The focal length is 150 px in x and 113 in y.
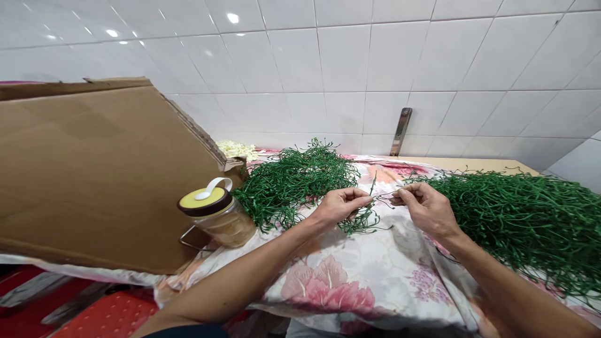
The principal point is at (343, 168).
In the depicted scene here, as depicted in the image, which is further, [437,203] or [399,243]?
[399,243]

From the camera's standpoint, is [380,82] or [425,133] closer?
[380,82]

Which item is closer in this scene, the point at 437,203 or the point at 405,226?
the point at 437,203

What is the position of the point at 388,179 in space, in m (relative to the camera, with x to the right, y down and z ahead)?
(0.155, 0.050, 0.525)

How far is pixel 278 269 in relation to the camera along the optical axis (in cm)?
25.8

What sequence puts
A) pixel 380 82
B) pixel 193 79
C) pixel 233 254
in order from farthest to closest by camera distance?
pixel 193 79 > pixel 380 82 > pixel 233 254

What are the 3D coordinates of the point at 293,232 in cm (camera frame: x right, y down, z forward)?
(-8.7, 14.5, 26.3)

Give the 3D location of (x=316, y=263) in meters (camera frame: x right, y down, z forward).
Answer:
(-0.054, 0.247, 0.300)

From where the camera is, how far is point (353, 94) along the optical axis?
529mm

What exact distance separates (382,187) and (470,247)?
28.1 cm

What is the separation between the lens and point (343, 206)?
0.273 meters

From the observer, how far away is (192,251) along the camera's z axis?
0.323m

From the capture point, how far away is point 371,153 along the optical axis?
27.91 inches

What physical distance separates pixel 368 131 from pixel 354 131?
5.8cm

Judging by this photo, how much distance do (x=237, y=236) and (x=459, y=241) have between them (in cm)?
42.2

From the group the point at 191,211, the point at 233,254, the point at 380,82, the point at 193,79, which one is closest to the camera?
the point at 191,211

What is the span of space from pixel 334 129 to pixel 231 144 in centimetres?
50.7

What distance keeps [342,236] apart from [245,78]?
0.727m

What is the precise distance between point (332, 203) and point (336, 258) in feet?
0.506

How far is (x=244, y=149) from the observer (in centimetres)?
69.8

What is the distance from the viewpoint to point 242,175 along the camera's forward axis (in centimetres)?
44.7

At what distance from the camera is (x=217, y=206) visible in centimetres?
25.3

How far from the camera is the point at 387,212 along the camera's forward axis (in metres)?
0.400
